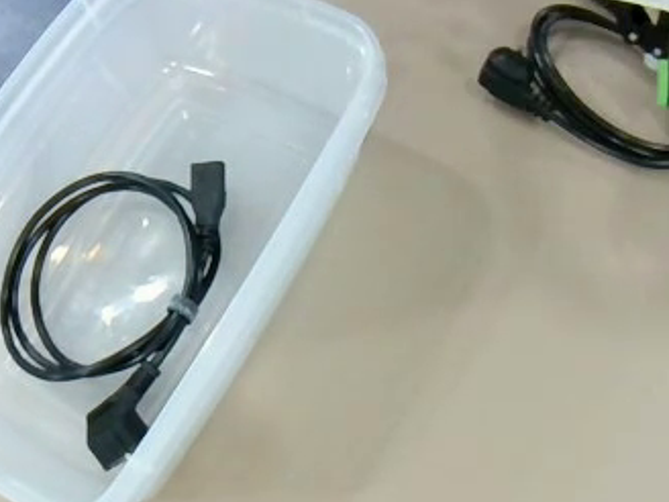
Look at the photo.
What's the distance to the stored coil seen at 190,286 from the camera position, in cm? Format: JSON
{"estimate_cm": 44.5}

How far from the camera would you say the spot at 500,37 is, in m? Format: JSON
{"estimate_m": 0.555}

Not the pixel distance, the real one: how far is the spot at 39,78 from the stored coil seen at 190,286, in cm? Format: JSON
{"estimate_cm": 16.9}

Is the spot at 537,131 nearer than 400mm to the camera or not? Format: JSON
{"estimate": false}

